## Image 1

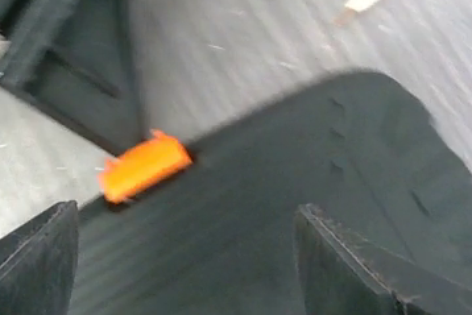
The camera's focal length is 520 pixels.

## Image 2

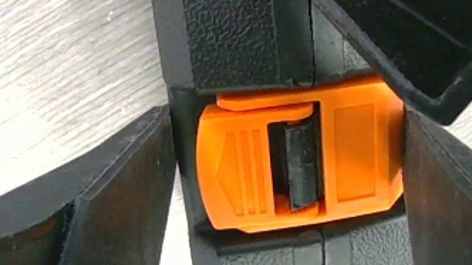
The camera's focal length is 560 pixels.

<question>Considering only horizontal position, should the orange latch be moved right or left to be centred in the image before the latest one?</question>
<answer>Right.</answer>
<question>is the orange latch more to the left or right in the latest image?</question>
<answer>Right.</answer>
